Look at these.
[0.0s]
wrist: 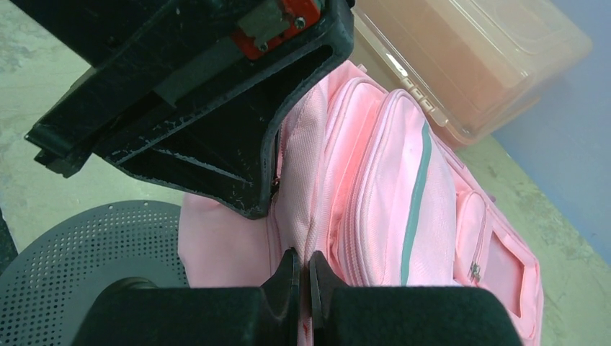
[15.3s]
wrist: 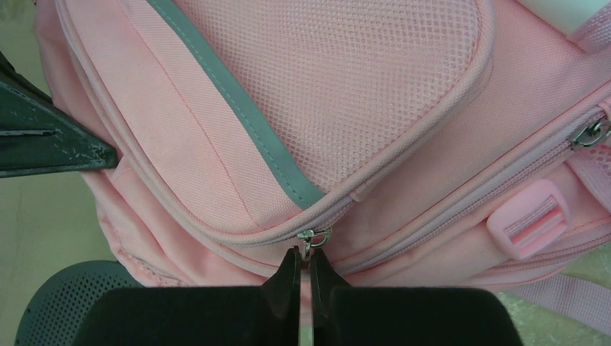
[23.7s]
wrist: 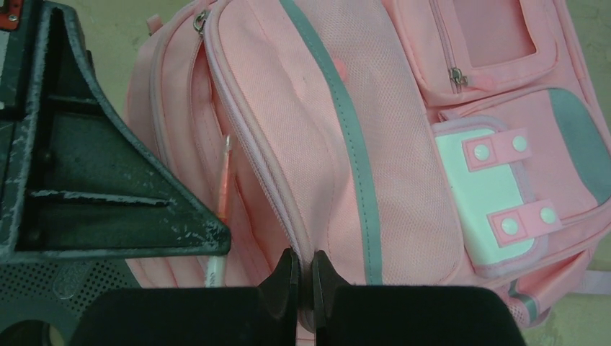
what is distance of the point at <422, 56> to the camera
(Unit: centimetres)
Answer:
25.5
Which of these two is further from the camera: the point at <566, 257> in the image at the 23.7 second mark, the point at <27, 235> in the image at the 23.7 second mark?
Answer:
point at <566, 257> in the image at the 23.7 second mark
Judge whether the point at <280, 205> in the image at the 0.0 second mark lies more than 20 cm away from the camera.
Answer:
no
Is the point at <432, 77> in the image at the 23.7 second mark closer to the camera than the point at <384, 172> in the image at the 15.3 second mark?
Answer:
no
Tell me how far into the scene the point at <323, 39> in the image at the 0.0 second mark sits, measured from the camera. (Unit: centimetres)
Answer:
6.9
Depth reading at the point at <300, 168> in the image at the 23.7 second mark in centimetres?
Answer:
15.0
